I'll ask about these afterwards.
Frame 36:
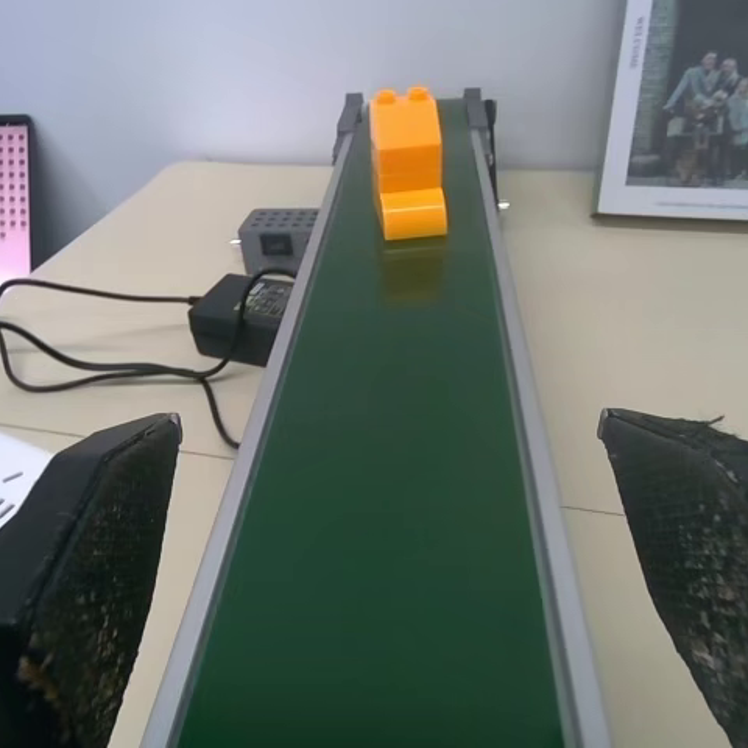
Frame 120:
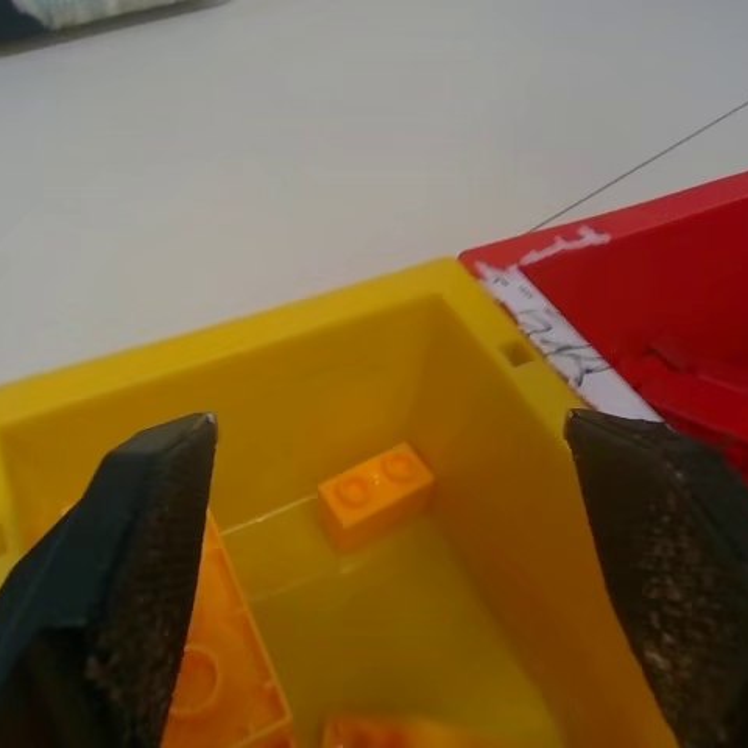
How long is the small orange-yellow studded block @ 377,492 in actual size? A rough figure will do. 0.03 meters
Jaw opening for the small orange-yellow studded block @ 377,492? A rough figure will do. 0.02 meters
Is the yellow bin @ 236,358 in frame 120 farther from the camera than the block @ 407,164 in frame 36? No
